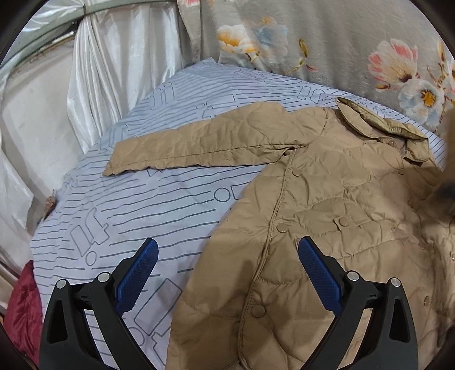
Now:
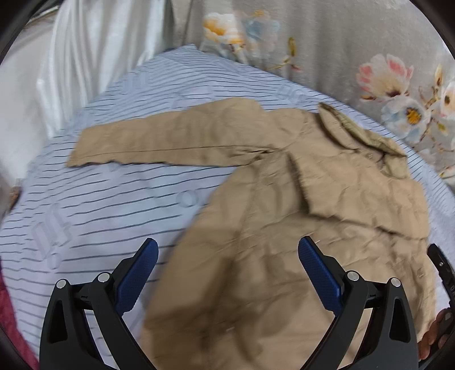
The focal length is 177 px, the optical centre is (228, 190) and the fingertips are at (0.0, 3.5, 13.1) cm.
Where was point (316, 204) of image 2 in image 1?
[343, 190]
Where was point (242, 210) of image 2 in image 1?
[273, 200]
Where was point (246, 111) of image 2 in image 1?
[270, 113]
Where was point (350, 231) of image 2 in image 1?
[379, 214]
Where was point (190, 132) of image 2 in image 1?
[220, 137]
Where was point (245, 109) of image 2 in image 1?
[269, 111]
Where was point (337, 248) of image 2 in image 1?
[367, 229]
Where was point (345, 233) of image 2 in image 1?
[374, 215]
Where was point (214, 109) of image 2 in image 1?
[240, 114]
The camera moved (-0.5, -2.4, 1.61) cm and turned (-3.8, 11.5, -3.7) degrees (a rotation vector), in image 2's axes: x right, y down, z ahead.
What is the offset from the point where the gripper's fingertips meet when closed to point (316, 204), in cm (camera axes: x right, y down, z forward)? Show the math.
Same point in image 1: (343, 190)
Lens distortion: noticeable, but triangulation still works here
Corrected for the turn = (343, 190) rotated by (3.8, -11.5, 3.7) degrees = (298, 184)
Shift in y = 184 − 204 = -20 px
Pixels from centre = 184 − 190 = -6 px
Depth = (focal length × move down − pixels from centre × move ahead) / shift = (177 × (-2.4) − (-6) × 1.61) / (-20) = (-424.8 − (-9.66)) / (-20) = -415.14 / (-20) = 20.8 cm
Right of the camera ≈ 11.3 cm
Down from the camera ≈ 1.7 cm
From the fingertips = (right, down, depth) − fingertips = (11.3, 1.7, 20.8) − (0.0, 3.5, 13.1) = (11.3, -1.8, 7.7) cm
Is that point where the fingertips would close? no
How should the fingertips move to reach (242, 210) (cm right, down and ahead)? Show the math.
Same point in image 1: (273, 200)
Lens distortion: small
Corrected for the turn = (273, 200) rotated by (3.8, -11.5, 3.7) degrees = (236, 190)
Shift in y = 190 − 210 = -20 px
Pixels from centre = 190 − 190 = 0 px
Depth = (focal length × move down − pixels from centre × move ahead) / shift = (177 × (-2.4) − 0 × 1.61) / (-20) = (-424.8 − 0) / (-20) = -424.8 / (-20) = 21.2 cm
Right of the camera = (x − centre x) × depth / focal length = (242 − 228) × 21.2 / 177 = 1.7 cm
Down from the camera = (y − centre y) × depth / focal length = (210 − 190) × 21.2 / 177 = 2.4 cm
From the fingertips = (right, down, depth) − fingertips = (1.7, 2.4, 21.2) − (0.0, 3.5, 13.1) = (1.7, -1.1, 8.1) cm
Is that point where the fingertips would close? no
